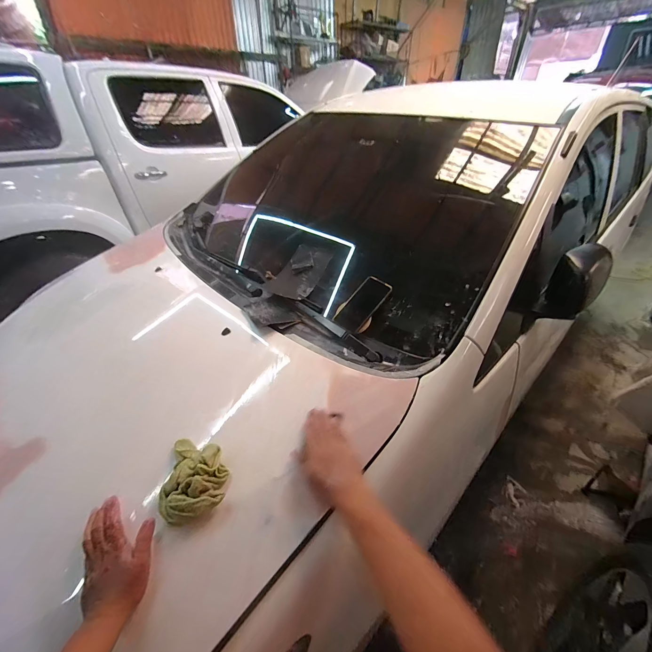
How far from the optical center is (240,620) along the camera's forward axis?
0.46 m

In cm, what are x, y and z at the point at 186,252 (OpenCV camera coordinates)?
(-58.8, -31.1, 126.3)

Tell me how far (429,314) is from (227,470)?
57.7 cm

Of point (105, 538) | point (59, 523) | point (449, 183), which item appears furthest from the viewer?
point (449, 183)

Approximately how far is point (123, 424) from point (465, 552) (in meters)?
1.57

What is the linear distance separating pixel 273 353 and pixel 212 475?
0.955ft

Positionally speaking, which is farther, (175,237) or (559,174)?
(175,237)

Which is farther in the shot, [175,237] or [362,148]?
[362,148]

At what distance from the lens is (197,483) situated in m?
0.51

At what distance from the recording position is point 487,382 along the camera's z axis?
2.519 feet

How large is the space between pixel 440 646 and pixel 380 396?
14.71 inches

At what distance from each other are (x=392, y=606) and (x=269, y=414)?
378 mm

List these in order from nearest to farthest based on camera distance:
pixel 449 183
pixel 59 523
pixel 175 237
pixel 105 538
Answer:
1. pixel 105 538
2. pixel 59 523
3. pixel 175 237
4. pixel 449 183

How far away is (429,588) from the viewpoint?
35.1 cm

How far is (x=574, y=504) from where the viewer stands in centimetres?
166.8

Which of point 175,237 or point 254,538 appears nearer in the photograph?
point 254,538

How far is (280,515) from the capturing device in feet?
1.69

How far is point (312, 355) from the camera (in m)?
0.73

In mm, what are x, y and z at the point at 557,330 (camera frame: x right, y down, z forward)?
(1017, 20, 1314)

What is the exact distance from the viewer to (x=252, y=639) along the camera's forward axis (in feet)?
1.50

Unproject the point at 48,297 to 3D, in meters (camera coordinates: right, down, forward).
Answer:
(-1.103, -0.115, 1.186)

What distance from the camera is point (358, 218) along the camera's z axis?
2.54 meters

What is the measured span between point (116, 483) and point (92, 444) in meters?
0.11
